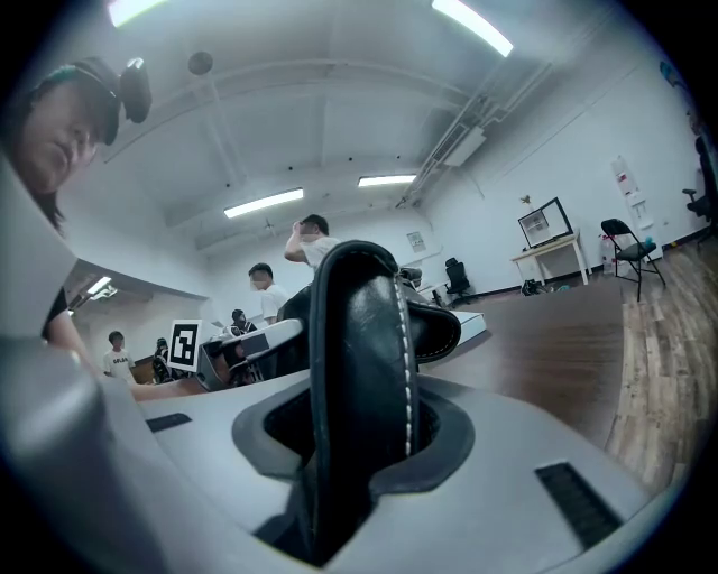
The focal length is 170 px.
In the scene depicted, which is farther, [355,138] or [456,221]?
[456,221]

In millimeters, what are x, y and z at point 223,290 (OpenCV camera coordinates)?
(-3012, 163, 3260)

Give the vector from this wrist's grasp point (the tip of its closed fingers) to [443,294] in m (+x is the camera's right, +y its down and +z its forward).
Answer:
(2.339, 0.232, 4.170)

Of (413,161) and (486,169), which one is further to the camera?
(413,161)

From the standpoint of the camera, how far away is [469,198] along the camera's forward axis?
3336 mm

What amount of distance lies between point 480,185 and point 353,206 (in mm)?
3020

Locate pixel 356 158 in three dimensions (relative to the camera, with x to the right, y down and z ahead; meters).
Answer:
(-0.018, -2.420, 2.843)

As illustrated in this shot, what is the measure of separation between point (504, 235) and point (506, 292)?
1269mm

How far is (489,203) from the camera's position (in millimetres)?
2929

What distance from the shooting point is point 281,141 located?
77.78 inches

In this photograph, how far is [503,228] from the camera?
2845 mm

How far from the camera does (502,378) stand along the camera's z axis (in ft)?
0.84

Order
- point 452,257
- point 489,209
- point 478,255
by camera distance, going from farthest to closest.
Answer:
1. point 452,257
2. point 478,255
3. point 489,209

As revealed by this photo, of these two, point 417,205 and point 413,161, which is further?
point 417,205

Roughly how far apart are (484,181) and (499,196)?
49.8cm

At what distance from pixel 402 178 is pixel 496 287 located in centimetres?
329.3

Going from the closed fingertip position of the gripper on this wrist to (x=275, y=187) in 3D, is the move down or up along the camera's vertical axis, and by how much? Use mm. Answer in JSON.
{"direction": "up", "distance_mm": 1841}

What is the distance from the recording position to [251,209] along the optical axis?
7.439 ft

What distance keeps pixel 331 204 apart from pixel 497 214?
148.31 inches

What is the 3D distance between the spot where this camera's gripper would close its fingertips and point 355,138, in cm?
344.4

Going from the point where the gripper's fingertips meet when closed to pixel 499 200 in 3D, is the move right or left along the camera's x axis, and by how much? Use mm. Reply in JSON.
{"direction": "right", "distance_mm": 2959}

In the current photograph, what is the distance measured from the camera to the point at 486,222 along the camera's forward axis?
3.17 metres

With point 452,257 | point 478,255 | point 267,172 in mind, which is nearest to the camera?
point 267,172

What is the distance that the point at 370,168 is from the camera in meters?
3.21

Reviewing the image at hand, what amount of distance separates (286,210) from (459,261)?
179.00 inches

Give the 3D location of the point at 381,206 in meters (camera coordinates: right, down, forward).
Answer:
(0.684, -2.122, 4.410)

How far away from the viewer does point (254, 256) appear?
3.55 meters
